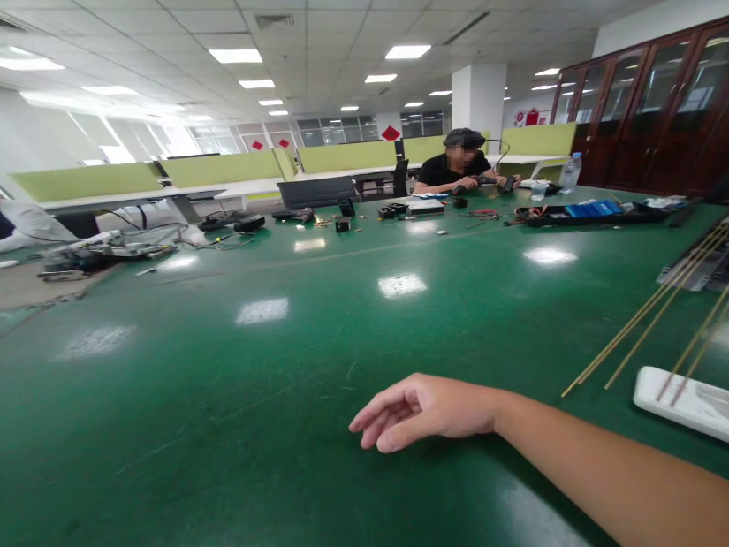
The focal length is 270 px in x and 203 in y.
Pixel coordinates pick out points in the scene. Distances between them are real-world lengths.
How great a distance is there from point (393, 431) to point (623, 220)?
3.468ft

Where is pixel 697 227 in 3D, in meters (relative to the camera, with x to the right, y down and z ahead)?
(0.983, -0.180, 0.684)

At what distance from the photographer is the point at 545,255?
0.663 metres

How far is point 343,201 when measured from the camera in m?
1.268

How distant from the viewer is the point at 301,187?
1.692 m

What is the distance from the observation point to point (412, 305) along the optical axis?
0.533 meters

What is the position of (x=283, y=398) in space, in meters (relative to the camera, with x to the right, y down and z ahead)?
(-0.104, 0.217, 0.387)

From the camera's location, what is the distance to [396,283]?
62.5 centimetres

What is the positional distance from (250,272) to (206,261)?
0.792ft

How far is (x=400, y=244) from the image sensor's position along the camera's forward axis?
2.860 feet

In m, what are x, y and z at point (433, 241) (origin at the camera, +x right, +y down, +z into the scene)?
(0.222, -0.135, 0.855)

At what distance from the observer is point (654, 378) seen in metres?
0.282

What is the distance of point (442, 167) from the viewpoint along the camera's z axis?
5.222ft

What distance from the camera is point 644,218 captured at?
0.769 meters

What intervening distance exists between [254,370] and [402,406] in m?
0.246

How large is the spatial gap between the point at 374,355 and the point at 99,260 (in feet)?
3.603
